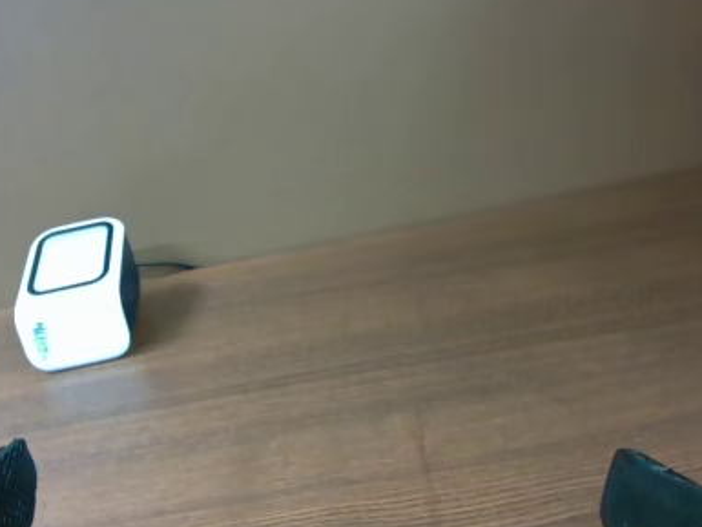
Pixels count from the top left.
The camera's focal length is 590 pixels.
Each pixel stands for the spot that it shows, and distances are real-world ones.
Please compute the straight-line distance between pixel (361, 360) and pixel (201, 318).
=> Around 0.172 metres.
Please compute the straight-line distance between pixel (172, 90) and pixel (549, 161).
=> Around 0.390 metres.
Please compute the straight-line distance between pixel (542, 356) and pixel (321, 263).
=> Around 0.248 metres.
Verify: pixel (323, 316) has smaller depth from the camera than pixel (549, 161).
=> Yep.
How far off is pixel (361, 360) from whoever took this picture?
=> 0.435 metres or so.
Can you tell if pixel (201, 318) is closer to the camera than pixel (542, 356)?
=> Nope.
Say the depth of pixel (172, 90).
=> The camera is 0.549 metres from pixel (172, 90).
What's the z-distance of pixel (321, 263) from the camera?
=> About 0.589 metres from the camera.
